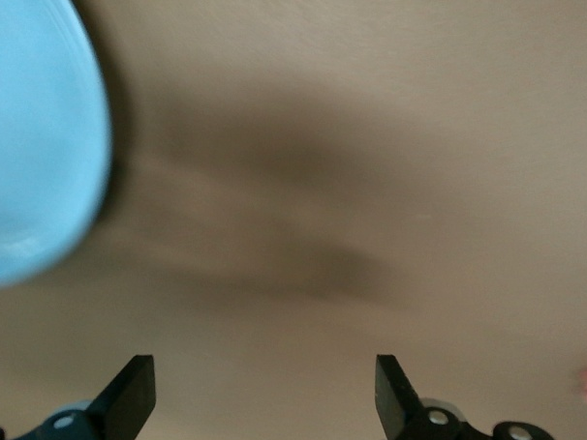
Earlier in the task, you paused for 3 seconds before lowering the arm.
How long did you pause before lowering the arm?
You paused for 3 seconds.
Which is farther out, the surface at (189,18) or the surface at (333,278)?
the surface at (333,278)
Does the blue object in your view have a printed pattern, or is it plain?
Plain
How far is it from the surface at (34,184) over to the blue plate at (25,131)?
2.8 centimeters
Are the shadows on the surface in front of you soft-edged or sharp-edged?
Soft-edged
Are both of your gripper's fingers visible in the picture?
Yes, both gripper fingers can be seen.
